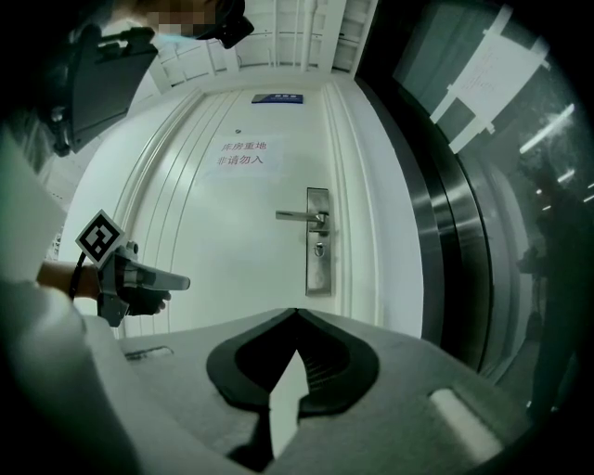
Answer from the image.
How far is the spot at [401, 195] from me, looking through this camera?
Answer:
~16.7 inches
From the camera's point of view, which is nearer: the spot at [221, 268] or the spot at [340, 158]?
Answer:
the spot at [221, 268]
Depth of the small round keyhole located at [319, 248] from the viewer?
Answer:
~15.4 inches
Could you work out the distance between the spot at [410, 217] and the small round keyhole located at [319, 248]?
Answer:
~13.5 inches
What's the depth to the spot at [416, 187]?
Answer:
~15.8 inches
